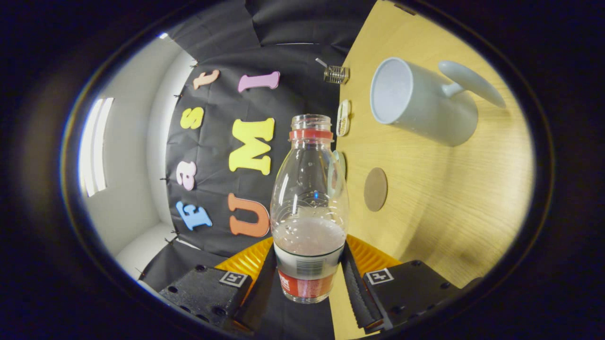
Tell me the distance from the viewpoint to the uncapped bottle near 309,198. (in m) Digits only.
0.099
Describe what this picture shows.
A fisheye view shows a gripper holding a clear plastic bottle, with a light-coloured mug and a round coaster on a wooden table and colourful letters on a black cloth.
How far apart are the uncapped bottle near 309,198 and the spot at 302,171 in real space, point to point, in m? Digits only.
0.021
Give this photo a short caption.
Gripper holding a plastic bottle
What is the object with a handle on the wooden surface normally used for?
It is a mug, normally used for drinking hot or cold drinks.
